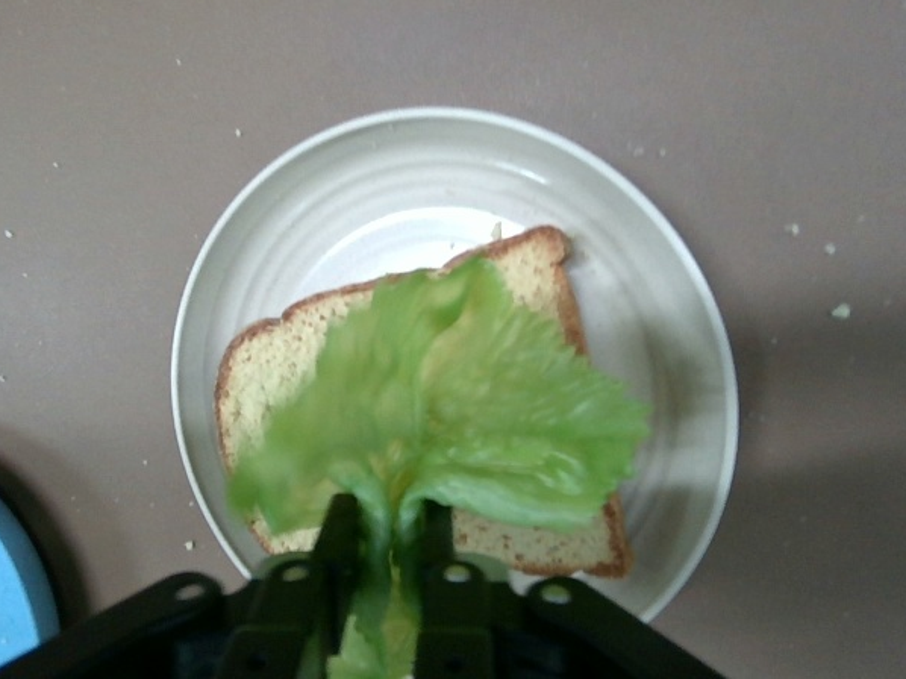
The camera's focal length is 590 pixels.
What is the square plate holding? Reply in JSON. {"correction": "the plate is round, not square", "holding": "a slice of bread"}
Could you estimate how far the bread at (543, 278) is from the fingertips of the gripper, in centimetres? Roughly is fine. 9 cm
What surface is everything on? A plain grey-brown tabletop
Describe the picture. A black gripper holds a green lettuce leaf over a slice of bread on a round, whitish plate, with crumbs scattered around it.
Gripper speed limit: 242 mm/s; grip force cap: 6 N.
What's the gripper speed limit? 242 mm/s
